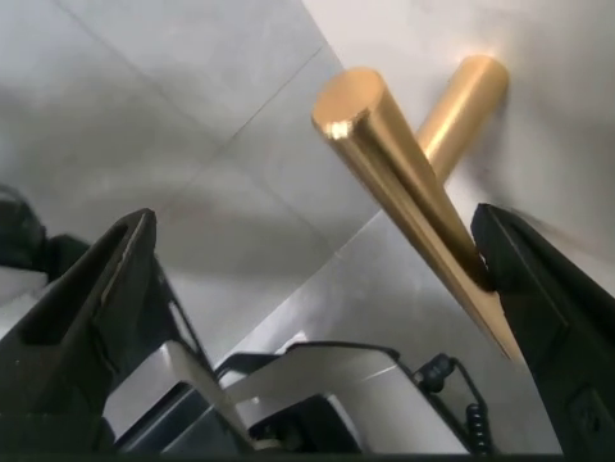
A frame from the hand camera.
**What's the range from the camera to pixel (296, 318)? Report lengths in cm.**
90.1

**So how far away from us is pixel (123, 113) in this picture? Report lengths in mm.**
587

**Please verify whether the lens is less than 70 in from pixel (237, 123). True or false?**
true

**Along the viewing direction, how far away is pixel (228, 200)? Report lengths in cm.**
75.3

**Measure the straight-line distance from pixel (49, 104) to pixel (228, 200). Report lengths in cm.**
31.6

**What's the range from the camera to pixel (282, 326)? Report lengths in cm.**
91.8

